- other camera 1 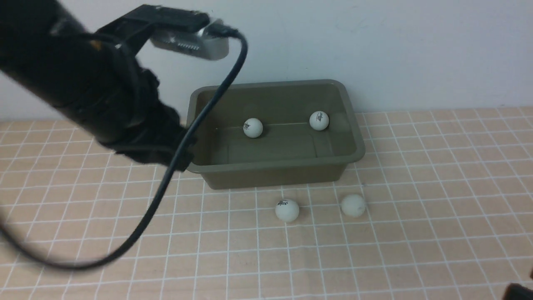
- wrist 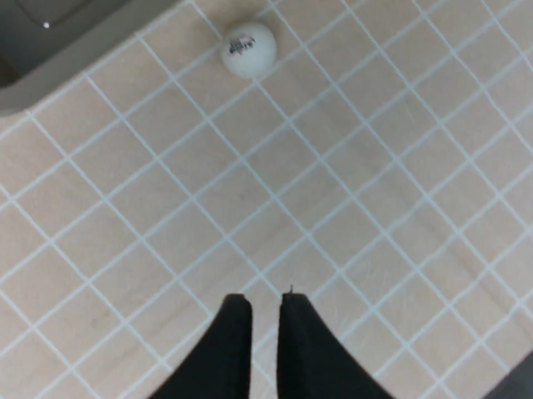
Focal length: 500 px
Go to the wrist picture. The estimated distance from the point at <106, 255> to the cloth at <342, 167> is 187 mm.
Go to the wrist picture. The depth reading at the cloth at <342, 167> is 387 mm.
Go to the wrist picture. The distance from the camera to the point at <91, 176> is 350 mm.
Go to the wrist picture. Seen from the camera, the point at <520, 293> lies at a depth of 410 mm.
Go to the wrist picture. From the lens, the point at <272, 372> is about 367 mm away.
